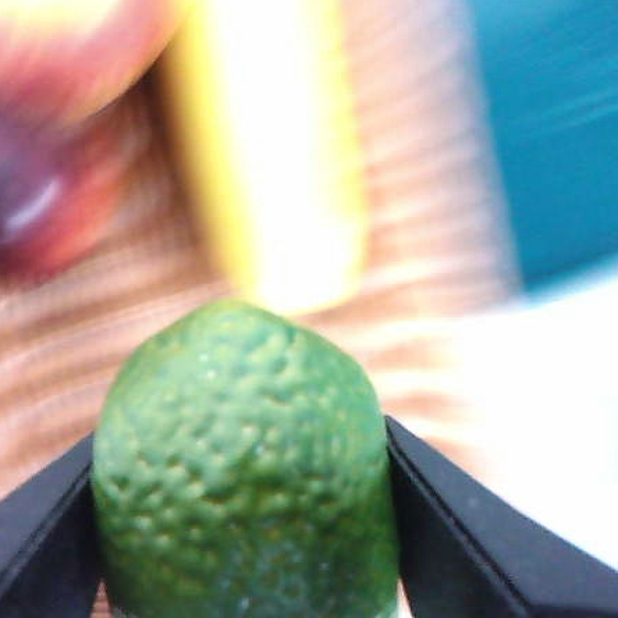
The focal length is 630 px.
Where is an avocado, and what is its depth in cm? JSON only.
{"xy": [244, 466], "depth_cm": 8.6}
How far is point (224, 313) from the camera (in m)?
0.10
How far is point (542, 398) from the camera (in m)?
0.29
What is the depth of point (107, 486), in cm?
9.2
